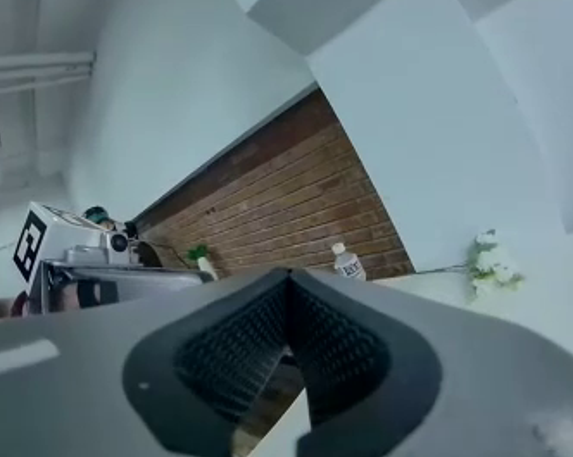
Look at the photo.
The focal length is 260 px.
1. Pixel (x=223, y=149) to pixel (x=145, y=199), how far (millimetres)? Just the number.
967
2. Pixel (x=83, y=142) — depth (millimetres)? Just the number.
2141
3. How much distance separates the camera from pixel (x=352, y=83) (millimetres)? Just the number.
536
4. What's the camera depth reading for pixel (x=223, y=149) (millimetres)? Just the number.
981
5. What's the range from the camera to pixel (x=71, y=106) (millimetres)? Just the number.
2082
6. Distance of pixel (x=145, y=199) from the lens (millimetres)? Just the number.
1644
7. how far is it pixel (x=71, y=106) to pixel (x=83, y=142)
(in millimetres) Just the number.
467
